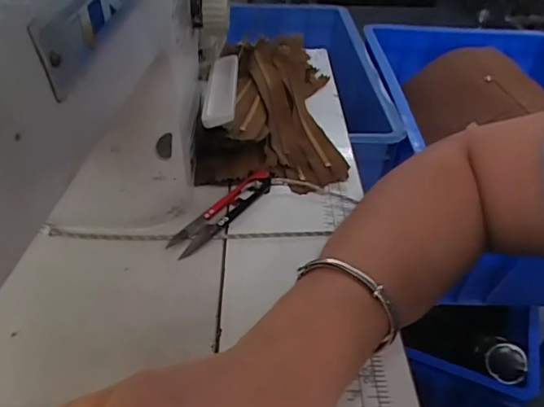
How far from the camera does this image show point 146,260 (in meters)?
0.34

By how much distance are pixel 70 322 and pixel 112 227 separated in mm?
80

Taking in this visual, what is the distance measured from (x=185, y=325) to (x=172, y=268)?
0.159 feet

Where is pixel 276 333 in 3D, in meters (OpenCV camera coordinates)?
(0.002, 0.063, 0.240)

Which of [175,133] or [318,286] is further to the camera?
[175,133]

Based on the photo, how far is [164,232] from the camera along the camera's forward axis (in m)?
0.37

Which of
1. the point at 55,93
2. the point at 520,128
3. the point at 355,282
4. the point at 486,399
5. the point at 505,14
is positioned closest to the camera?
the point at 55,93

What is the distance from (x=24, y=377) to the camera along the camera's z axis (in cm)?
27.6

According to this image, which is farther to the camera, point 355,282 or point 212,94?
point 212,94

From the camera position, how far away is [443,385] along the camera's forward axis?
77.5 centimetres

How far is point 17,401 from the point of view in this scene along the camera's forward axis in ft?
0.88

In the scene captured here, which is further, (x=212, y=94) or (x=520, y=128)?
(x=212, y=94)

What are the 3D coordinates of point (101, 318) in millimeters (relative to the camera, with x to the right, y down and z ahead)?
(-105, 71, 305)

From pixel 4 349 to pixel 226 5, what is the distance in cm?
26.7

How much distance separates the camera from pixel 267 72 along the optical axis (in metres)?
0.50

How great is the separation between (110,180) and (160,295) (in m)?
0.09

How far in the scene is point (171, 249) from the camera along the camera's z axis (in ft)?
1.15

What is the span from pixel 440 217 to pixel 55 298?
0.823ft

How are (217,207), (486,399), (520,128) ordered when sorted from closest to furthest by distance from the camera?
(520,128) < (217,207) < (486,399)

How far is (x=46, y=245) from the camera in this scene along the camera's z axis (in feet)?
1.14

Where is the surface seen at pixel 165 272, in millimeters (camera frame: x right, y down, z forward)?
(-71, 46, 333)

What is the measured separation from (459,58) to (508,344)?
1.509 feet

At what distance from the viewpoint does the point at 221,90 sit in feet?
1.28
